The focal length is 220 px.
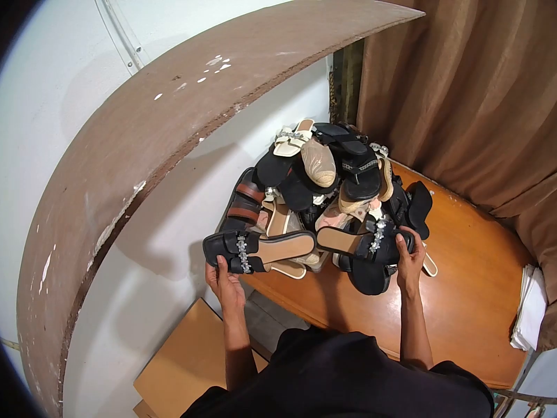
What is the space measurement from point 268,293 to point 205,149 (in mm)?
541

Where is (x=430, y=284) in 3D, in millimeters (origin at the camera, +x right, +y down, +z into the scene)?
(555, 287, 613)

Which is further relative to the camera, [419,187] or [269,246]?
[419,187]

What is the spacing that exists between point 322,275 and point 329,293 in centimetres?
7.1

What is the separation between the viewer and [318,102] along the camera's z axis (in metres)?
0.77

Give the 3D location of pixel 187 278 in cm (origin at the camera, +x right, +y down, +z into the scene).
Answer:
(-34.5, 25.6, 72.2)

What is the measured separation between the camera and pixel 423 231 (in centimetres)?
64.7

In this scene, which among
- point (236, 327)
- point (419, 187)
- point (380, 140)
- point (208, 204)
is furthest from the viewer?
point (380, 140)

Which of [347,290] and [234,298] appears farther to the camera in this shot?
[347,290]

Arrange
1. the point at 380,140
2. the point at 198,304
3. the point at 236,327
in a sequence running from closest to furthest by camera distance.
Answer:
the point at 236,327
the point at 198,304
the point at 380,140

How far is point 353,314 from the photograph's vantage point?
2.160 ft

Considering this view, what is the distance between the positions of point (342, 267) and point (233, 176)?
48.1 centimetres

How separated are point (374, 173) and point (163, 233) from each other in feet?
2.04

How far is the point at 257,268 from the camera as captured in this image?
1.449 feet

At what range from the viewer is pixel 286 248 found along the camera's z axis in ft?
1.53

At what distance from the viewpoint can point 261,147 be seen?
677mm

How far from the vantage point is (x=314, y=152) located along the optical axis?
60.4cm

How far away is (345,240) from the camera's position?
49.6 cm

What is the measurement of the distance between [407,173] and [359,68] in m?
0.50

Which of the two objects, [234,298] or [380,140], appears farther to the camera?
[380,140]

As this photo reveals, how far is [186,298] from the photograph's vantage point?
0.77m

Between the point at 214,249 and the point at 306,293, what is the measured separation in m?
0.42

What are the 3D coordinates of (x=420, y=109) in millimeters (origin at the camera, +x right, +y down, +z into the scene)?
(460, -333, 538)
